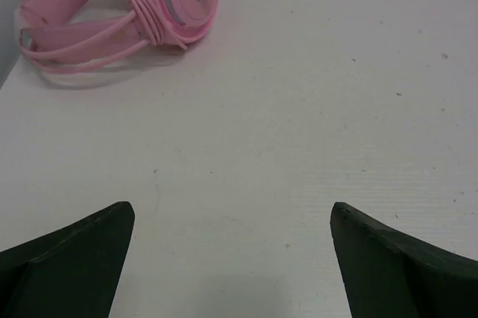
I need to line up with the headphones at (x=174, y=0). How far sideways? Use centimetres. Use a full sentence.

The left-right offset of the headphones at (x=174, y=0) with respect to the end effector is 5.7 centimetres to the left.

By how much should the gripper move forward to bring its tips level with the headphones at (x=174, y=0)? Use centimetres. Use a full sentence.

The along-axis distance from the fingertips to the headphones at (x=174, y=0) works out to 23.3 centimetres.

